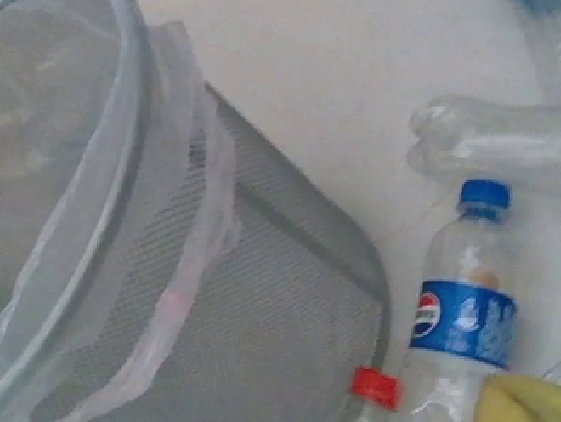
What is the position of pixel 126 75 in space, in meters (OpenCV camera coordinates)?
(-0.061, -0.054, 0.259)

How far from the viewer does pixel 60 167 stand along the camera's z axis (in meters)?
0.472

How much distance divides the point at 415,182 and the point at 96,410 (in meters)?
0.302

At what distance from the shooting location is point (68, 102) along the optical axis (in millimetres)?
436

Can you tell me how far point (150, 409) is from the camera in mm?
320

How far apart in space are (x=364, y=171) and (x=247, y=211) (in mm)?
222

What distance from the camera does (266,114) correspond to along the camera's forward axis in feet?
2.015

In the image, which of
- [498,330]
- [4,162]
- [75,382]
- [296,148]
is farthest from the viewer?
[296,148]

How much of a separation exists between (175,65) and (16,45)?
0.179m

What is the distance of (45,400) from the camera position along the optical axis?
26.6cm

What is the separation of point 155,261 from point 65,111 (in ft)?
0.703

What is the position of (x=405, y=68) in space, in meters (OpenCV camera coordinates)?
(0.100, -0.115, 0.545)

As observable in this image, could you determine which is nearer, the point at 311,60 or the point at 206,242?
the point at 206,242

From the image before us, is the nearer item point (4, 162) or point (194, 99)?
point (194, 99)

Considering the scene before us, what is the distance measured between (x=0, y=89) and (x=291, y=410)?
0.274 meters

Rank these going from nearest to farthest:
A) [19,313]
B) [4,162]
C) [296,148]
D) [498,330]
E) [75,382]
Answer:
[19,313], [75,382], [498,330], [4,162], [296,148]

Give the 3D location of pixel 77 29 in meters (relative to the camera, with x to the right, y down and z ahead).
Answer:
(-0.119, -0.106, 0.375)

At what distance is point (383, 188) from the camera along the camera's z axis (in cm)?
51.7

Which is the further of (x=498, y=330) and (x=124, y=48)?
(x=498, y=330)

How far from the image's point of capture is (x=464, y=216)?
1.403 feet

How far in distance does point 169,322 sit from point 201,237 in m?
0.039

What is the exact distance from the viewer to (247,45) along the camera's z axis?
666 mm

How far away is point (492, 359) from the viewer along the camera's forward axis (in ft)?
1.261
